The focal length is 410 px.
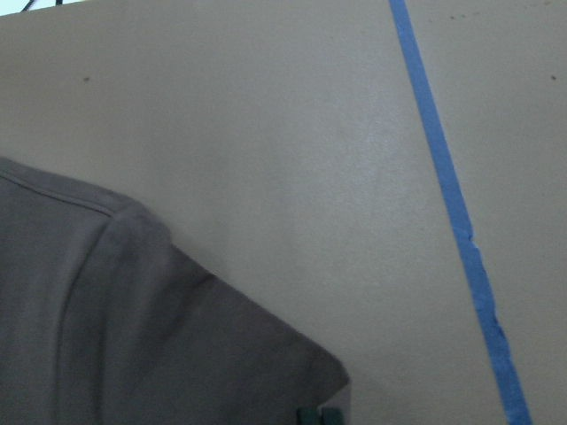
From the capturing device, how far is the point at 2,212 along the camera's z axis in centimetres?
24.7

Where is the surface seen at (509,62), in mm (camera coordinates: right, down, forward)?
(137, -91, 249)

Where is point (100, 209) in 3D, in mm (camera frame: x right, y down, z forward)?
(-107, -1, 238)

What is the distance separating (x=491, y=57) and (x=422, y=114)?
6.1cm

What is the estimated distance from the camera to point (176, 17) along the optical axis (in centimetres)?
29.6

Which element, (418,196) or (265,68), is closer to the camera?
(418,196)

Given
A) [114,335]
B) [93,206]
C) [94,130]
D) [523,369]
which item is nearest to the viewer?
[523,369]

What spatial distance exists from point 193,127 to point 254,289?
11.1 centimetres

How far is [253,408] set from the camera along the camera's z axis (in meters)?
0.189

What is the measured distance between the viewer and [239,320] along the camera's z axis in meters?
0.206

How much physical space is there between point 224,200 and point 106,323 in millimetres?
89

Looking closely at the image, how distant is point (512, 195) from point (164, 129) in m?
0.205

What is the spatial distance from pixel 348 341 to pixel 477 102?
0.157 meters

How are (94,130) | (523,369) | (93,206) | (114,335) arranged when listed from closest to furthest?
(523,369) < (114,335) < (93,206) < (94,130)

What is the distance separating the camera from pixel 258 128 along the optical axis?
250 millimetres

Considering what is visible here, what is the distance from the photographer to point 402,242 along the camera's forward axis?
21.3cm

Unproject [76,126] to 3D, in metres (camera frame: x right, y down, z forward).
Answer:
(-0.136, -0.055, 0.267)

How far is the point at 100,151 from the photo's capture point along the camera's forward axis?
0.257 metres

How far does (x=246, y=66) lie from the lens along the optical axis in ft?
0.887

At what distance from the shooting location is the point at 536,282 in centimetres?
19.8

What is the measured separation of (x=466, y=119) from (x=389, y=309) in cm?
12.1

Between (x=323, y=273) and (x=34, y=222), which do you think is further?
(x=34, y=222)

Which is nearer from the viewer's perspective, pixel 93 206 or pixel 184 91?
pixel 93 206
